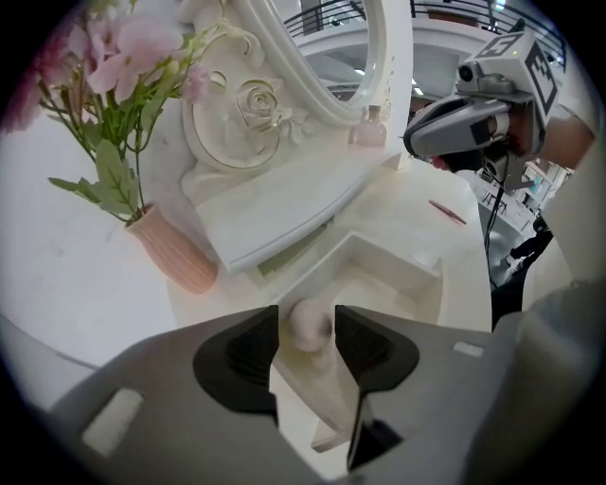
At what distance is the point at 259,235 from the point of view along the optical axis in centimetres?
12.1

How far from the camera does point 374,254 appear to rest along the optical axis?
171 mm

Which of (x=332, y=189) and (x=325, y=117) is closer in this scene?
(x=332, y=189)

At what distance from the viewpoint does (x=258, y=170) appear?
0.196m

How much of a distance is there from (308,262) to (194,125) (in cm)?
22.3

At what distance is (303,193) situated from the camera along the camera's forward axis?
16.3 centimetres

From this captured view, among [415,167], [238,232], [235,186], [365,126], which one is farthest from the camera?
[415,167]

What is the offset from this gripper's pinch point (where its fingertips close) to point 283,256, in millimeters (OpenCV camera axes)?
(-38, -31, 86)

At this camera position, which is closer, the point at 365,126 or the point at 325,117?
the point at 325,117

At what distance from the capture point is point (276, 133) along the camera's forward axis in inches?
7.20

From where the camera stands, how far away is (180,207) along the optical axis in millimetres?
146

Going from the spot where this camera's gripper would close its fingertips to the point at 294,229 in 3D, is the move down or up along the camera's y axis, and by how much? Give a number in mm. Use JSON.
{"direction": "up", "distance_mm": 63}

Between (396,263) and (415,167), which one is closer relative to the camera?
(396,263)

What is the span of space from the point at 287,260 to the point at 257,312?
0.396 feet

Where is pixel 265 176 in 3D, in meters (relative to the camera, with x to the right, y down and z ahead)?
(-0.059, -0.097, 0.202)

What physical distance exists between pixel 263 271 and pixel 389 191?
360mm

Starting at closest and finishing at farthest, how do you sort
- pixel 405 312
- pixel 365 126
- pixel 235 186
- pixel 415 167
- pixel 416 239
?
pixel 405 312
pixel 235 186
pixel 416 239
pixel 365 126
pixel 415 167

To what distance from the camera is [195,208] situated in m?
0.158

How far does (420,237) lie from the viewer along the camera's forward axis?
0.738ft

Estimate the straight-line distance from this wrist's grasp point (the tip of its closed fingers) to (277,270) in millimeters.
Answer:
95

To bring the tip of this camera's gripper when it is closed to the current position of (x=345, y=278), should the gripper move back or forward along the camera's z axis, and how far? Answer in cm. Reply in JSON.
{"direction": "forward", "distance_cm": 7.7}

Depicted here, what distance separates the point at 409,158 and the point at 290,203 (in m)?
0.578

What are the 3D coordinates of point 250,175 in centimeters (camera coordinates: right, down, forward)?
(-7.9, -9.5, 19.1)

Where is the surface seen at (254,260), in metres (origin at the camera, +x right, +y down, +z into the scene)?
(-0.040, 0.015, 0.108)

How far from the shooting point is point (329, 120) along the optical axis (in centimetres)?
23.5

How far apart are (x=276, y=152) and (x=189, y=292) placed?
24.8 cm

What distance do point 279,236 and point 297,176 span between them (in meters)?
0.117
